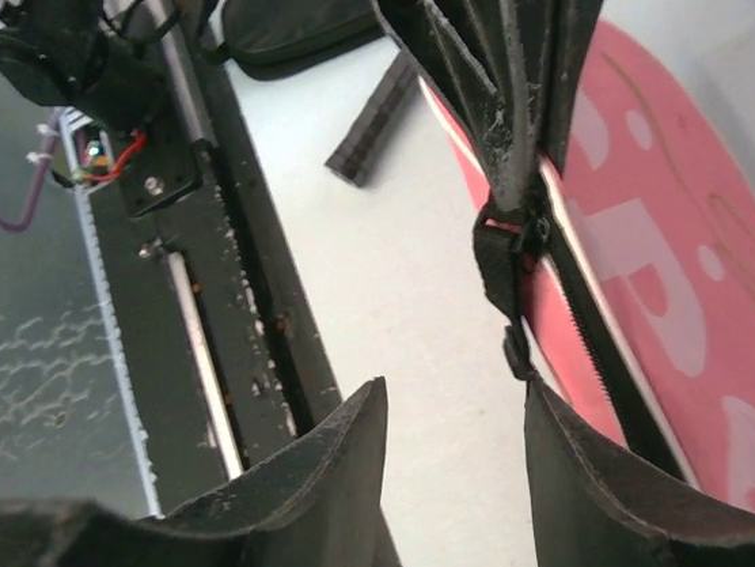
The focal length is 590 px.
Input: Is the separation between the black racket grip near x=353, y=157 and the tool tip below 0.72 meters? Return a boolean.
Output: True
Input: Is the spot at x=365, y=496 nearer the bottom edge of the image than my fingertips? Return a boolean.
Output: True
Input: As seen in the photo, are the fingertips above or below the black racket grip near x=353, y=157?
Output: Below
